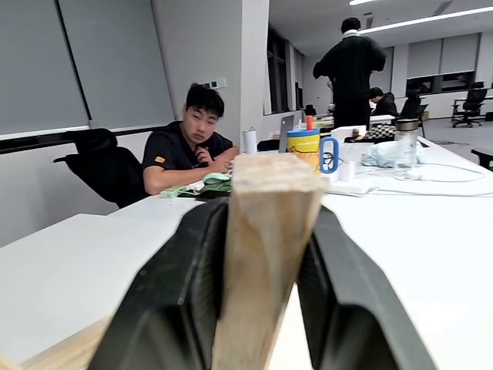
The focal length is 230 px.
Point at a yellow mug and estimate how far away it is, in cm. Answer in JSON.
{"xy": [305, 144], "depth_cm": 60.3}
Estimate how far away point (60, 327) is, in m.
0.315
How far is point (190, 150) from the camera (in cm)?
112.2
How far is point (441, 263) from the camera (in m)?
0.342
